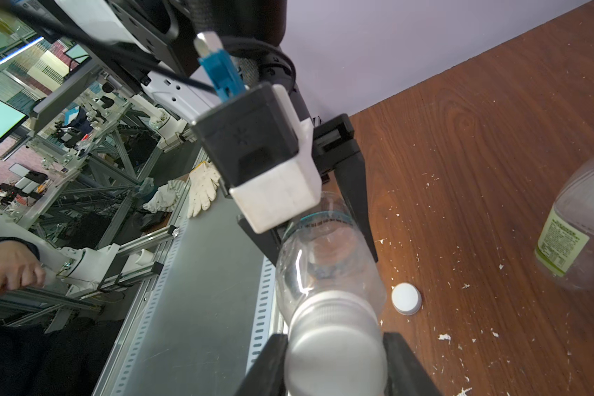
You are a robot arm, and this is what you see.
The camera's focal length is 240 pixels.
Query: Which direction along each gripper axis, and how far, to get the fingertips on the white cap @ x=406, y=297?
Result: Right by 11.2 centimetres / down by 16.1 centimetres / forward by 18.6 centimetres
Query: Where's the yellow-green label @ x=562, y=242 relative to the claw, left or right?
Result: Right
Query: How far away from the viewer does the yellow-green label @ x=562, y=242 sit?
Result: 22.2 centimetres
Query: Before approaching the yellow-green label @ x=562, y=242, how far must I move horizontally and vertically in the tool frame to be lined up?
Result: Right by 22.3 centimetres / down by 3.5 centimetres
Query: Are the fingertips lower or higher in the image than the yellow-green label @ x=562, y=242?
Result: Lower
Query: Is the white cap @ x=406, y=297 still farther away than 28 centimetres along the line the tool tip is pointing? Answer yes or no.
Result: No
